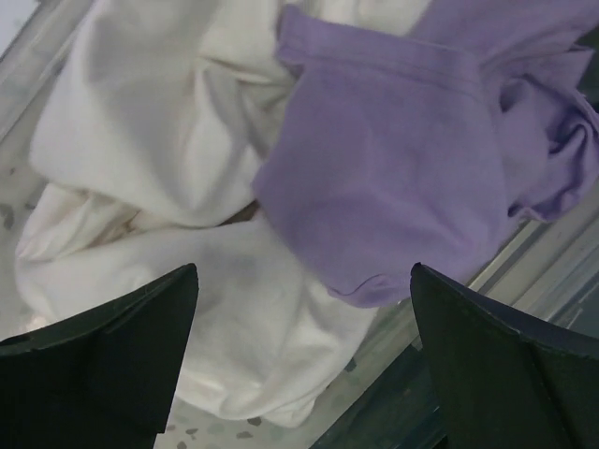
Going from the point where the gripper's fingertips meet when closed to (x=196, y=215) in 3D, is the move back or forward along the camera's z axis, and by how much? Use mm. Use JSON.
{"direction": "forward", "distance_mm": 29}

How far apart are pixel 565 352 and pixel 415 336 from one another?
0.868 ft

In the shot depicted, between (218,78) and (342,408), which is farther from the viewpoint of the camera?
(342,408)

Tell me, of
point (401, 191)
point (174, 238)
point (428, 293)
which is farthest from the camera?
point (401, 191)

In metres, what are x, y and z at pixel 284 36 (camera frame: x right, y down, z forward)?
(-0.011, -0.099, 0.187)

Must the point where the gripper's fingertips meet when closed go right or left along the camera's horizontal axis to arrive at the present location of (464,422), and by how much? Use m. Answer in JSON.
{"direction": "right", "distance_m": 0.045}

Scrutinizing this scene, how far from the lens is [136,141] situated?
0.16 metres

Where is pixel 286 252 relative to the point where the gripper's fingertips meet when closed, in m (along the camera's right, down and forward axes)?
(-0.011, -0.005, 0.070)

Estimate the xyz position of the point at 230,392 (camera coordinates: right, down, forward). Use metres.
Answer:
(-0.052, 0.110, 0.248)

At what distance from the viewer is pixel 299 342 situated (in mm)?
267

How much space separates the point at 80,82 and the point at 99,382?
131 millimetres

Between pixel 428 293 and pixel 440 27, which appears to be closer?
pixel 428 293

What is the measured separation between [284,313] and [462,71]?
17.9 cm

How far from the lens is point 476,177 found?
0.21 meters

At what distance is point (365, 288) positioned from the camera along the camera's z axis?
23.3cm

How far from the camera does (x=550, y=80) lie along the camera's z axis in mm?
234

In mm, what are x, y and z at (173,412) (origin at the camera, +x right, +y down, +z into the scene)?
(-112, 153, 306)

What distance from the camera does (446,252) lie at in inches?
9.14

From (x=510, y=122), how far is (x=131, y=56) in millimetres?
205

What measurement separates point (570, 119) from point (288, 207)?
0.19 meters

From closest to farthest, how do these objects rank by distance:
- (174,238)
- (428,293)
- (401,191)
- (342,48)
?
1. (428,293)
2. (174,238)
3. (342,48)
4. (401,191)

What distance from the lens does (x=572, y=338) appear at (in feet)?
0.26

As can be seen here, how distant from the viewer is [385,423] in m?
0.32

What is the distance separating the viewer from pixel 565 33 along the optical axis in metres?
0.21

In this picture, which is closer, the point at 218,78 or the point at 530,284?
the point at 218,78

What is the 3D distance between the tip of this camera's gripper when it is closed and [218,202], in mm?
63

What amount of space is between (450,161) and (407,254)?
0.200 ft
